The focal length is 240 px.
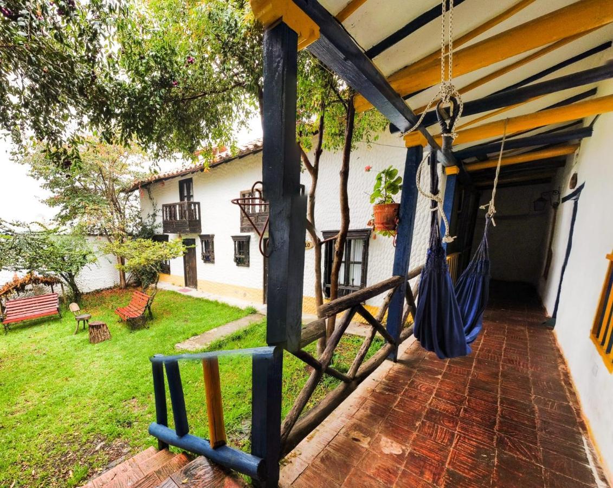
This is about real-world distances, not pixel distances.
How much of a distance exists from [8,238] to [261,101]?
7.17m

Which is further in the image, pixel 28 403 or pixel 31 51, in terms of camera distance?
pixel 28 403

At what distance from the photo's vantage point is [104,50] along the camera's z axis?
228 centimetres

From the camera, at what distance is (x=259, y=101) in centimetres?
255

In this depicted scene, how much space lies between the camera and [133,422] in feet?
8.78

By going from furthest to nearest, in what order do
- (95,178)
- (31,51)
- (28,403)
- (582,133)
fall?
(95,178) > (28,403) > (582,133) > (31,51)

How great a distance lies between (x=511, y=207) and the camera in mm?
6508

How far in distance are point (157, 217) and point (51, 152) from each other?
835cm

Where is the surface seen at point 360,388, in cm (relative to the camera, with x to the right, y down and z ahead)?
(46, 123, 202)

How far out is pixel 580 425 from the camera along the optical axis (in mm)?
1630

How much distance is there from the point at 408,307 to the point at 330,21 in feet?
8.29

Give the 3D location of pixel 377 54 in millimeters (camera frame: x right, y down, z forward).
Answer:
(414, -1105, 1388)

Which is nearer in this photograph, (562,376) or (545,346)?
(562,376)

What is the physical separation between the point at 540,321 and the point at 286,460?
13.5ft

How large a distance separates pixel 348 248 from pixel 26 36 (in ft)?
16.4

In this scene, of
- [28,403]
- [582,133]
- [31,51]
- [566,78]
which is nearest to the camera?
[566,78]

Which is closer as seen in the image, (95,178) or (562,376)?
(562,376)

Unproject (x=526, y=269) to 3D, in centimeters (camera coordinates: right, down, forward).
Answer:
(577, 67, 623)

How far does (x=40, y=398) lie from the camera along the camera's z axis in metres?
3.16

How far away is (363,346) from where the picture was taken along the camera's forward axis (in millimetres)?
1915

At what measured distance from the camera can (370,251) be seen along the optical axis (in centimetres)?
505

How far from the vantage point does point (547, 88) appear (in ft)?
5.12

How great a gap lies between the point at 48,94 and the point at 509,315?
6307mm
